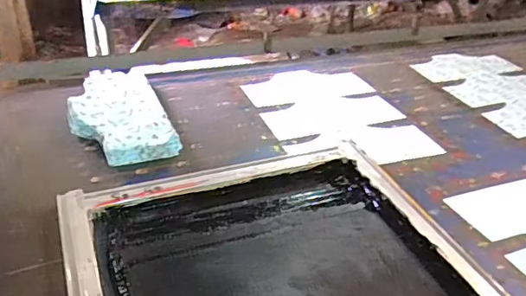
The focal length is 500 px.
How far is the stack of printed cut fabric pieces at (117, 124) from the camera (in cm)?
104.7
